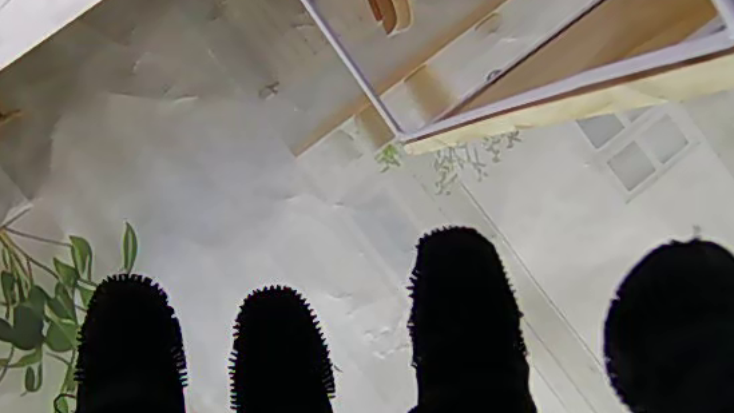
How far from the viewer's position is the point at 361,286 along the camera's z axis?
2.162 feet

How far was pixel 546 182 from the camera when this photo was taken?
69.5cm

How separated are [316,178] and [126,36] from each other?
0.698ft

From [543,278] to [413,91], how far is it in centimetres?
21.0

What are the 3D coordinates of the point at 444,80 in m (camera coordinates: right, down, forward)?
(0.070, -0.116, 0.686)

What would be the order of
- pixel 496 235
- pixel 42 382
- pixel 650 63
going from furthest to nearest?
pixel 496 235, pixel 42 382, pixel 650 63

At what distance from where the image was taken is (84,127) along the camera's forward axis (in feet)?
2.073

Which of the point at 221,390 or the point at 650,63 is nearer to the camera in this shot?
the point at 650,63

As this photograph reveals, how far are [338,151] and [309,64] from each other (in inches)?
3.31

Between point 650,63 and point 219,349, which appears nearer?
point 650,63

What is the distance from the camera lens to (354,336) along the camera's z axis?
0.655 m

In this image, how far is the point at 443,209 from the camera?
2.223ft

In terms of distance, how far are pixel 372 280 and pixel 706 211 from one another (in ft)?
1.082

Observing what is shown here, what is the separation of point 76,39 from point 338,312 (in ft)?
1.109

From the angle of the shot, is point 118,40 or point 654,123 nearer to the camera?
point 118,40

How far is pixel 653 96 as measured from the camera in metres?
0.184

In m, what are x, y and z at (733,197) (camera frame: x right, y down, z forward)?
(0.350, -0.009, 0.729)

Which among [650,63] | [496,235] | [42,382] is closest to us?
[650,63]

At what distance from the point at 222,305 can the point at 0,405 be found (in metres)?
0.208

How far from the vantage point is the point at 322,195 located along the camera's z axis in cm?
66.0

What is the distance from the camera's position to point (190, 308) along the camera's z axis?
63.3cm

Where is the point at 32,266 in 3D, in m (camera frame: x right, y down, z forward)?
(-0.292, 0.053, 0.618)

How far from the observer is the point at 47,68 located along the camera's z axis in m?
0.631
